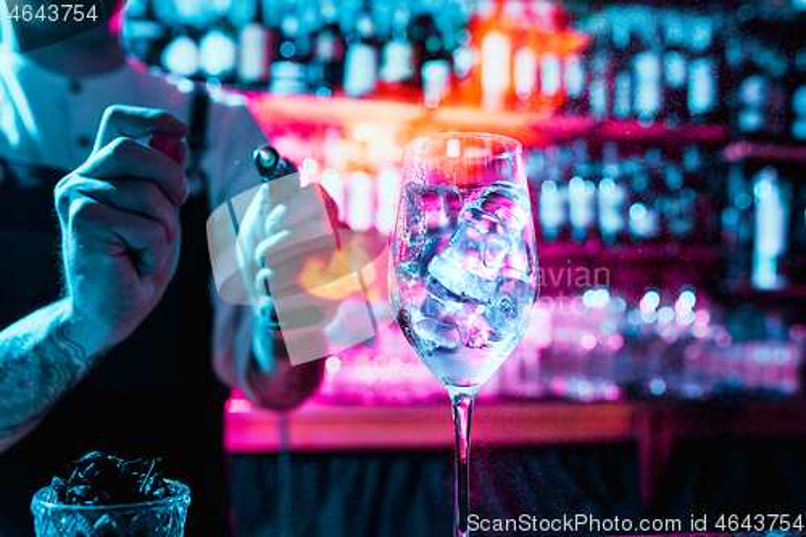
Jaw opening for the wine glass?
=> 83 millimeters, roughly.
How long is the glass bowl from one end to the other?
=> Approximately 85 millimeters.
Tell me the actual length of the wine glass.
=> About 230 millimeters, I think.
